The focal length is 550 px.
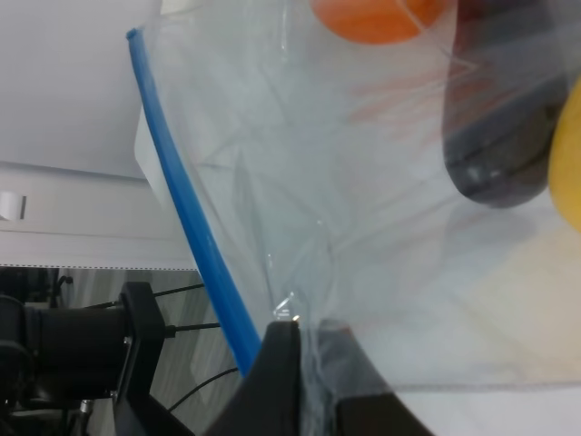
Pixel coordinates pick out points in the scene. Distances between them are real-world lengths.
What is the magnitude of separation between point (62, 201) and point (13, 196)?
0.110 metres

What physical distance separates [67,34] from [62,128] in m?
0.180

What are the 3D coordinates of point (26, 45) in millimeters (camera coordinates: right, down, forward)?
(-368, -239, 774)

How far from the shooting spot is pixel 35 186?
1359mm

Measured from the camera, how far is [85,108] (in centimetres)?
87.8

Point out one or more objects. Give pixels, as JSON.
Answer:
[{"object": "strip", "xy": [192, 219]}, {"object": "bag", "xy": [363, 182]}]

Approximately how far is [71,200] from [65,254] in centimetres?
22.5

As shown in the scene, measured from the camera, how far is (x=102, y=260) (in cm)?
161.3

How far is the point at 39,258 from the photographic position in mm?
1556

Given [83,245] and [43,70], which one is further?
[83,245]

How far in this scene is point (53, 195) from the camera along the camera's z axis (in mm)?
1394

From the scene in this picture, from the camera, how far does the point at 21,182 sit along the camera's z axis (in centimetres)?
133.5

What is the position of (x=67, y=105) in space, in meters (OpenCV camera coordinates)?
(-0.350, -0.175, 0.868)

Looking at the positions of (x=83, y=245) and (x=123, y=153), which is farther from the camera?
(x=83, y=245)

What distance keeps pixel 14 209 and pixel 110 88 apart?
0.722 meters

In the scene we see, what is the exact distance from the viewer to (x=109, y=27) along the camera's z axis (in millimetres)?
776

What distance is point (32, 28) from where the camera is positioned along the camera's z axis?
2.473ft
